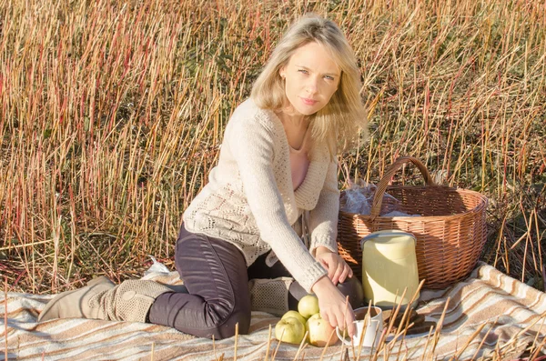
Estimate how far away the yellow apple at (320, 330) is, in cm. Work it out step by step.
Edge pixels: (319, 313), (319, 347)
True span ≈ 10.3 cm
Span in pixels = 347 - 313 = 34 px
Focal length ≈ 700 px
Depth = focal length * true span / span in pixels = 700 * 10.3 / 34 = 212.1 cm
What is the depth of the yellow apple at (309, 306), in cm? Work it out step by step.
Edge pixels: (307, 294), (307, 318)
True span ≈ 7.8 cm
Span in pixels = 318 - 294 = 24 px
Depth = focal length * true span / span in pixels = 700 * 7.8 / 24 = 227.5 cm
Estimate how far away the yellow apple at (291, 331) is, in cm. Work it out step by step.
Edge pixels: (274, 330), (305, 330)
True span ≈ 9.7 cm
Span in pixels = 305 - 274 = 31 px
Depth = focal length * true span / span in pixels = 700 * 9.7 / 31 = 219.0 cm
